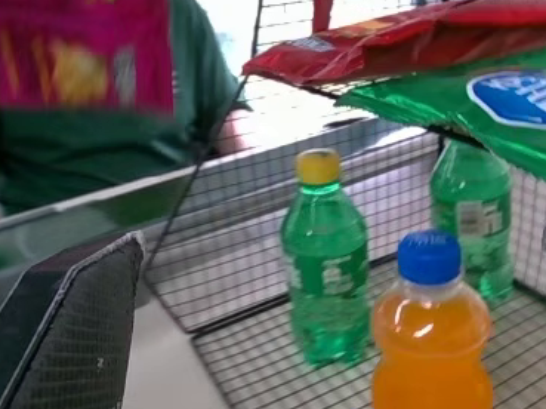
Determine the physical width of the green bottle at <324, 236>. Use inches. About 2.2 in.
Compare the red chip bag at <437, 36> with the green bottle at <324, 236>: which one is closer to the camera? The red chip bag.
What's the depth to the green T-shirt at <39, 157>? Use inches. About 34.5 in.
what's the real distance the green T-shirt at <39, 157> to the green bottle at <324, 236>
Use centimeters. About 64.9 cm.
